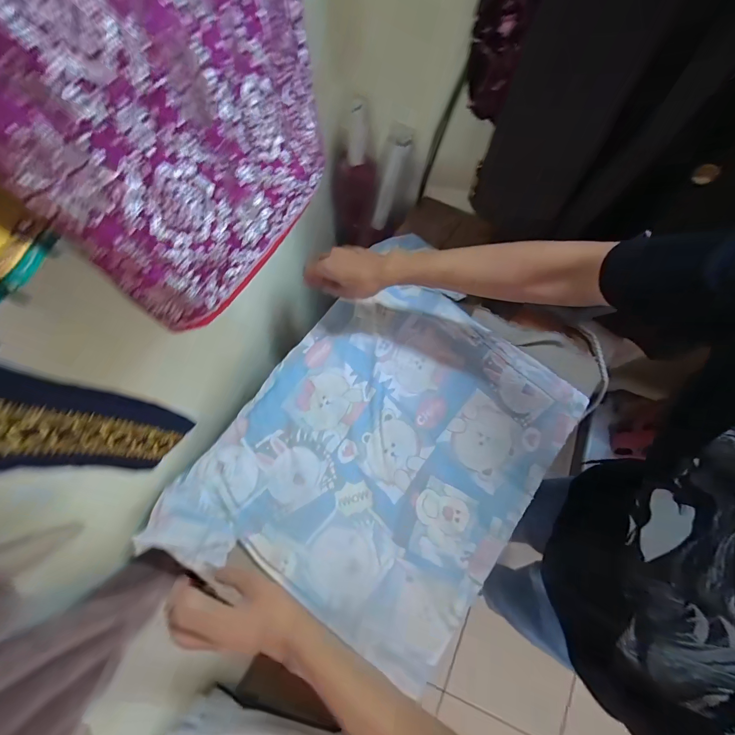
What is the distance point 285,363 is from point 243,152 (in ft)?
1.379

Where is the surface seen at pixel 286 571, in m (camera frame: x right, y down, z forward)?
(-0.124, 0.312, 0.529)

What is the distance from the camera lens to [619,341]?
23.43 inches

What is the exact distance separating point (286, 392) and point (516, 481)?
41.7cm

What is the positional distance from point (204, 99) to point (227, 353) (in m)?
0.562

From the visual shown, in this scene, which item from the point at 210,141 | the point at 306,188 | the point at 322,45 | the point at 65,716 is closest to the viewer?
the point at 210,141

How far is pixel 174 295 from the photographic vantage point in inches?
9.23

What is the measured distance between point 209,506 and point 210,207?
1.552ft

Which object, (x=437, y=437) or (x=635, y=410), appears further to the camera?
(x=635, y=410)

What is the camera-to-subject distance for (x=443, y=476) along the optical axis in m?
0.564

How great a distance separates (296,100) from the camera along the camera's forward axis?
0.841 ft

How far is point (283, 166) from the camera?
0.902ft

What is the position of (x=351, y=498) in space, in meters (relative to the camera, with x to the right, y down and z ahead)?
(-0.026, 0.213, 0.561)

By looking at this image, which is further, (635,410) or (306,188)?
(635,410)

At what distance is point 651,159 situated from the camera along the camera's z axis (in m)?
0.352

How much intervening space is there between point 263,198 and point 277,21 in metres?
0.103

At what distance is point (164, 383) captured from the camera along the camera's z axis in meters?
0.639

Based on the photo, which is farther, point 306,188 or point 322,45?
point 322,45

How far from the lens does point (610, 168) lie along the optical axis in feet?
1.228

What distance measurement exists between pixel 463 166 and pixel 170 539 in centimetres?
76.5

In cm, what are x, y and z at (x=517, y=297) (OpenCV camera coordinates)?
(18.8, -8.8, 43.4)

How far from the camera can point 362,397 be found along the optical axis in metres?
0.603

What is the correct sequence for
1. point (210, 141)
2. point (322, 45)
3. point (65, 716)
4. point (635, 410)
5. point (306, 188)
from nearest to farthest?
point (210, 141) → point (306, 188) → point (65, 716) → point (322, 45) → point (635, 410)
